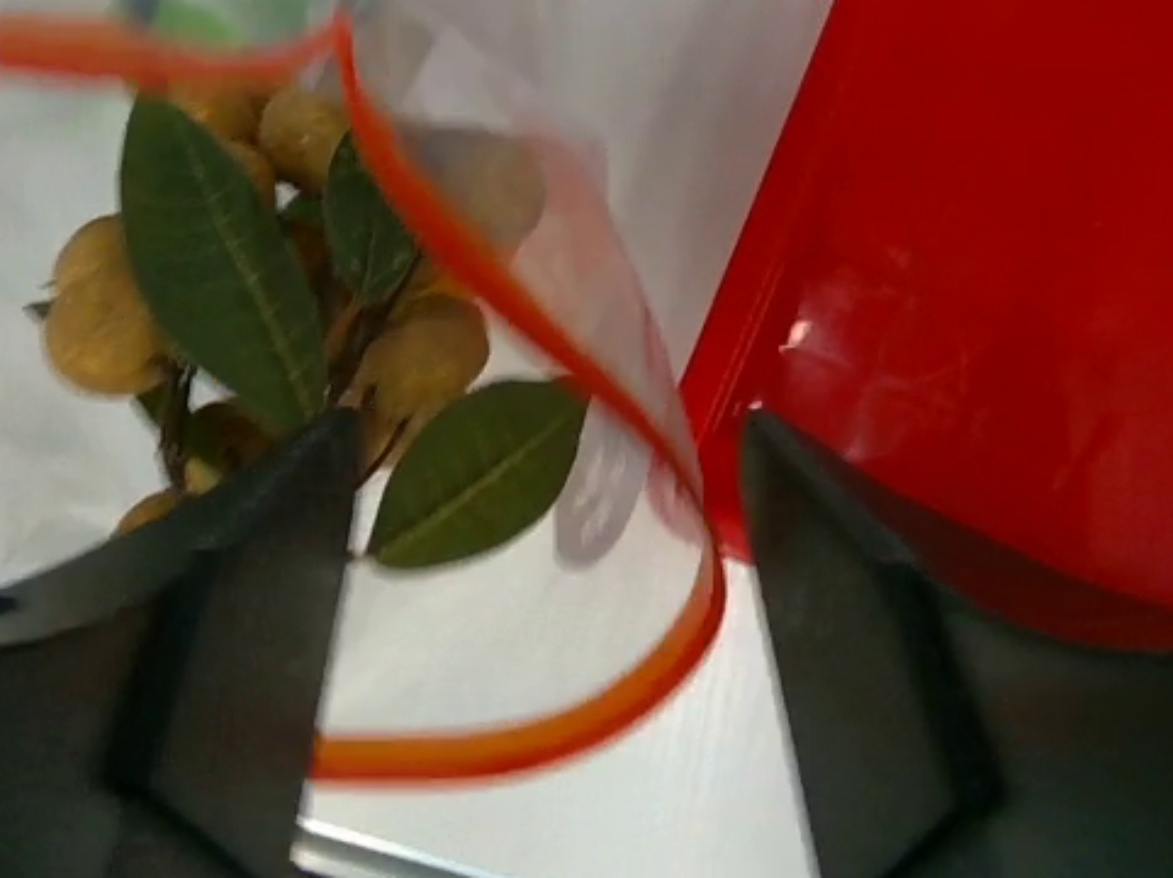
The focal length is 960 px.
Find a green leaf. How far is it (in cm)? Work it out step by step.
Position in the image: (220, 278)
Opposite edges: (146, 303), (279, 232)
Size in pixels = √((279 - 146)² + (303 - 232)²) = 151 px
True size ≈ 2.9 cm
Depth = focal length × true size / size in pixels = 960 × 2.9 / 151 = 18.4 cm
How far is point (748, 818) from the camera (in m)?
0.372
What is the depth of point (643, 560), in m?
0.371
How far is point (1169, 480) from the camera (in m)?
0.339
